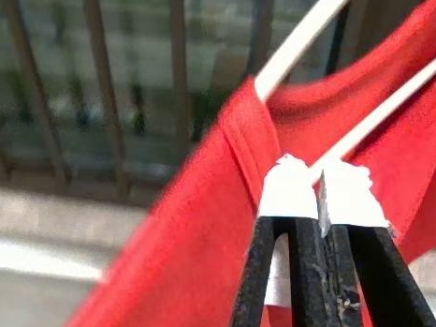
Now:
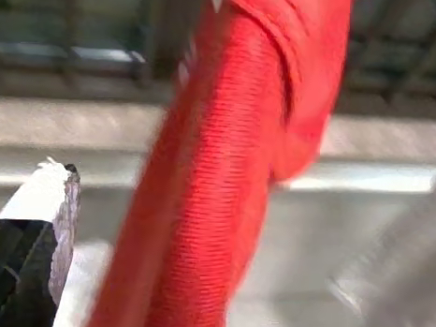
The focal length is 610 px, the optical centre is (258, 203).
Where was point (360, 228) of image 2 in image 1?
out of view
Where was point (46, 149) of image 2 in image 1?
hidden
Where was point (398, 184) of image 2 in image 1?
out of view
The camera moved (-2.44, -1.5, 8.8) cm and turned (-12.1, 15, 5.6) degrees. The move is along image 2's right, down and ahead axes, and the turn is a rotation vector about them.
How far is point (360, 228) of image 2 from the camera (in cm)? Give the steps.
Match in image 1: out of view, so can't triangulate
Depth by eye: about 134.8 cm
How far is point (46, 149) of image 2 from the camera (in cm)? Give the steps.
Match in image 1: hidden, so can't triangulate
Depth by eye: about 105.7 cm
